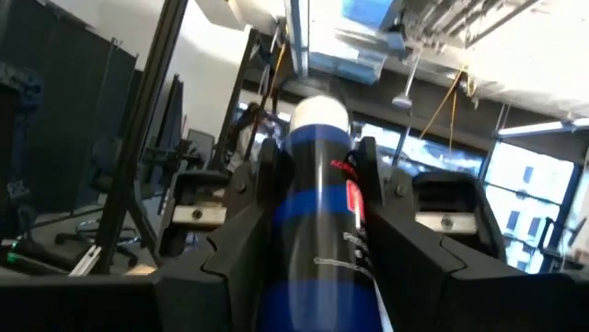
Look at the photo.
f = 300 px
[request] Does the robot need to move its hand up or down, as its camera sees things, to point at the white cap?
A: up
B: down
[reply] A
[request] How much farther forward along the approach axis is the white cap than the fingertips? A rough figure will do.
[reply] 2cm
